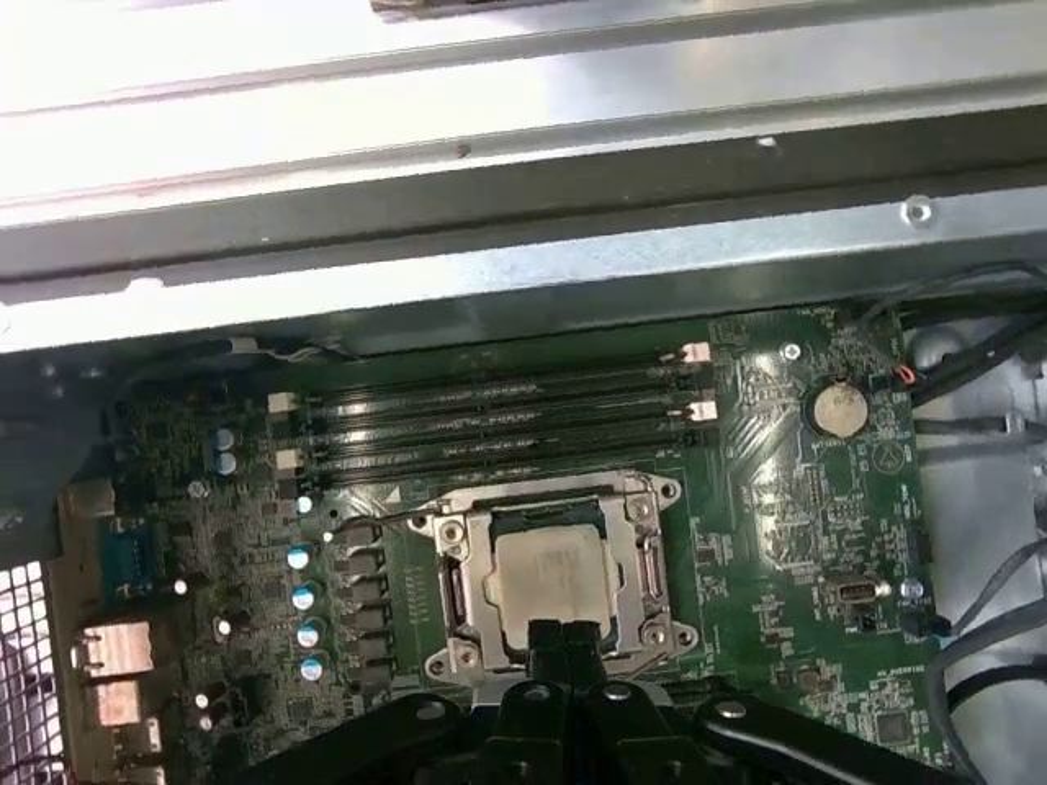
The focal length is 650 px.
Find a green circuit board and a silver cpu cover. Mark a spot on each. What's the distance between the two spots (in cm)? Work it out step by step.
Green circuit board: pixel (794, 511), depth ~ 24.4 cm
Silver cpu cover: pixel (565, 548), depth ~ 23.5 cm
Offset across the image ~ 8.8 cm
Depth offset = 24.4 - 23.5 = 0.9 cm
Distance = sqrt(offset across the image**2 + depth offset**2) = sqrt(8.8**2 + 0.9**2) = 8.8 cm
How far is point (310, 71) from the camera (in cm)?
27.0
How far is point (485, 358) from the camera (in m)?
0.243
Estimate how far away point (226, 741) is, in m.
0.242
